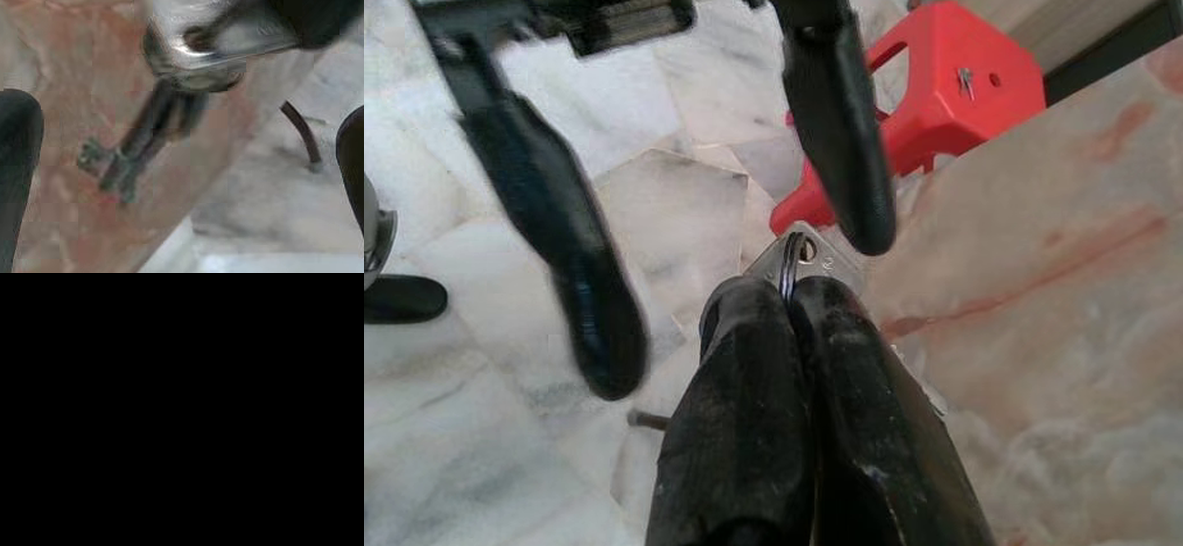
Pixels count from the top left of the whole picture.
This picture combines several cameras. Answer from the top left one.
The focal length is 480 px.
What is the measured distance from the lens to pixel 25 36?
1.044 ft

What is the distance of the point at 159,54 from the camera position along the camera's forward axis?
0.262 feet

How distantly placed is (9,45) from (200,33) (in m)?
0.267

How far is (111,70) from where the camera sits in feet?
1.321

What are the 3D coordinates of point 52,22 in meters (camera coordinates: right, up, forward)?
(-0.095, 0.082, 0.330)

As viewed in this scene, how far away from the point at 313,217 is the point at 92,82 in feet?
2.006

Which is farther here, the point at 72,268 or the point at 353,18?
the point at 72,268

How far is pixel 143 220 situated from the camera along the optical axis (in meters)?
0.567

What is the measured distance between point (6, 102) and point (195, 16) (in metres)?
0.041

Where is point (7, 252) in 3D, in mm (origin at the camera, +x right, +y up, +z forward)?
(-30, -20, 81)

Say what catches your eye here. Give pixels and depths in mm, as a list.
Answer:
- keys (183, 52): 78 mm

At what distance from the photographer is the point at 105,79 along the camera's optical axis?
40.1cm

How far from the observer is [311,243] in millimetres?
856

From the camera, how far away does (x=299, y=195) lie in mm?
904

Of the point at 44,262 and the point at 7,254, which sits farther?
the point at 44,262

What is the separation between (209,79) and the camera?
0.090 meters

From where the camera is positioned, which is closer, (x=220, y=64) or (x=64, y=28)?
(x=220, y=64)

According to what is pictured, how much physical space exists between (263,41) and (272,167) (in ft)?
2.882
